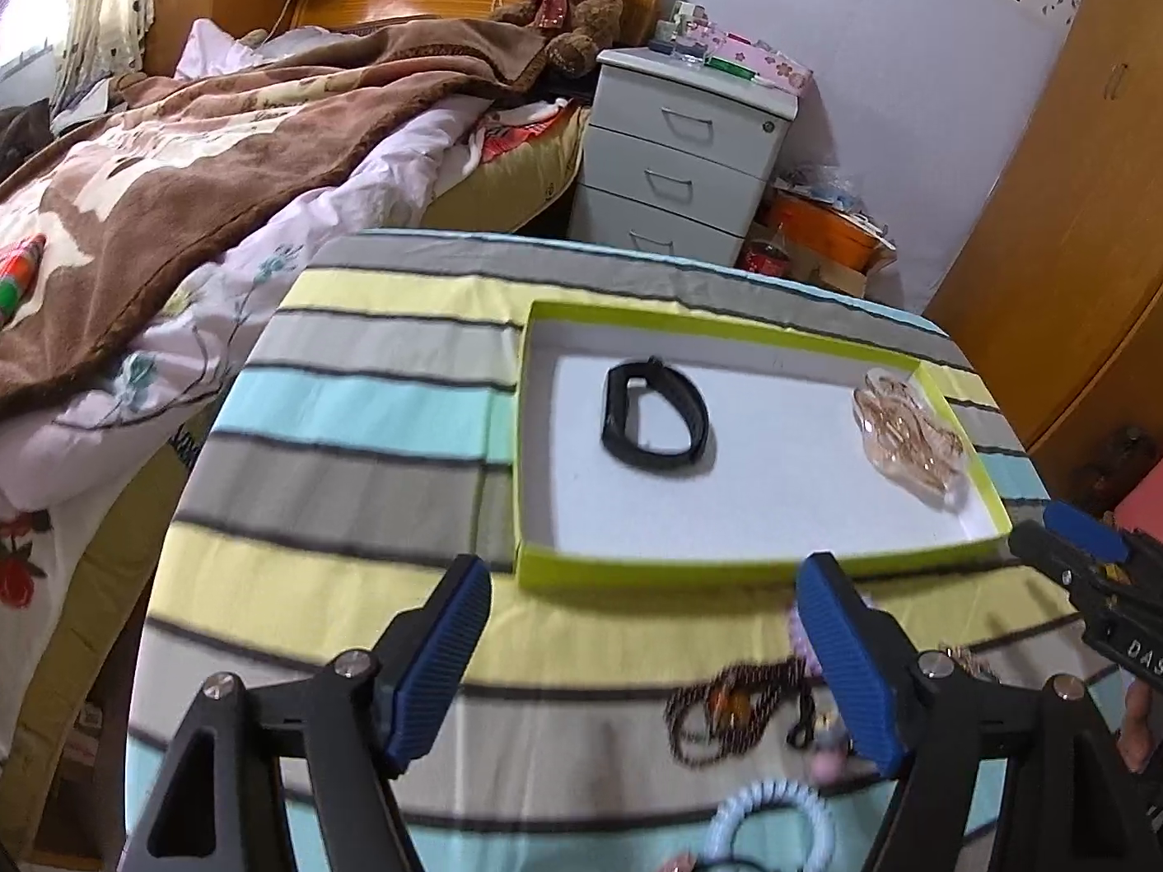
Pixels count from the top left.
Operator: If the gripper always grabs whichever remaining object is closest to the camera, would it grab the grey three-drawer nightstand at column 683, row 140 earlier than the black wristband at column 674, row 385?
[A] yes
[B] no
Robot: B
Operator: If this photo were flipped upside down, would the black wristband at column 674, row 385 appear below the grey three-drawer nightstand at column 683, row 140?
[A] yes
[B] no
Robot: B
